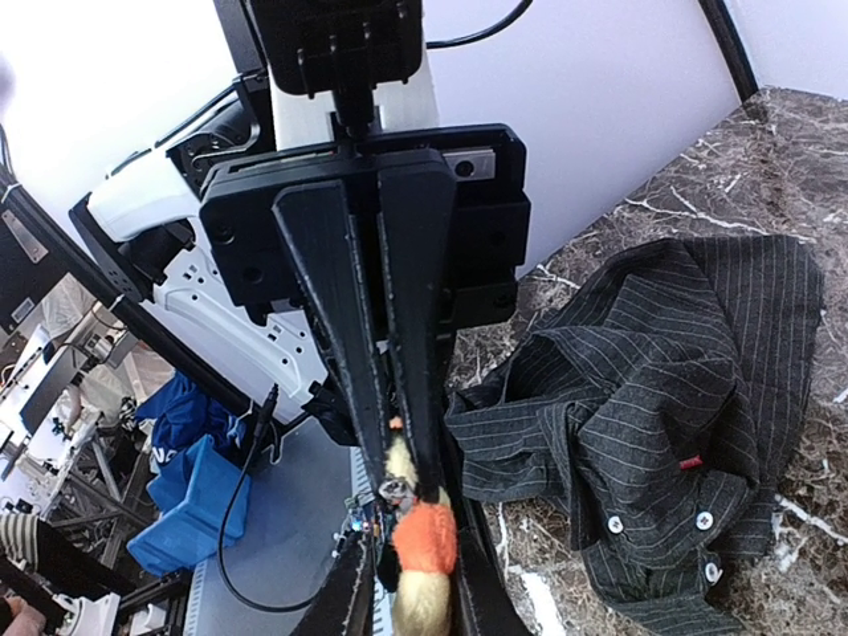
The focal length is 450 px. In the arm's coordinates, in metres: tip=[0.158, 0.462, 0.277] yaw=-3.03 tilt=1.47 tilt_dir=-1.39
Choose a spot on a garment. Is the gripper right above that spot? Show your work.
Garment: pixel (645, 407)
Where the gripper would land: below the image
Error right in the image ≈ 0.065 m
Error up in the image ≈ 0.110 m
Image right, in the arm's axes = (cos(yaw), sin(yaw)) = (cos(-3.03), sin(-3.03)) = (-0.994, -0.111)
Image up, in the arm's axes = (-sin(yaw), cos(yaw)) = (0.111, -0.994)
Move = error right × image right + error up × image up = 0.065 × (-0.994, -0.111) + 0.110 × (0.111, -0.994) = (-0.052, -0.117) m
Goal = tip + move = (0.158, 0.462) + (-0.052, -0.117) = (0.106, 0.345) m
Length of the move = √((-0.052)² + (-0.117)²) = 0.128 m
Lined up (within 0.02 m)? 0.128 ≥ 0.02, so no
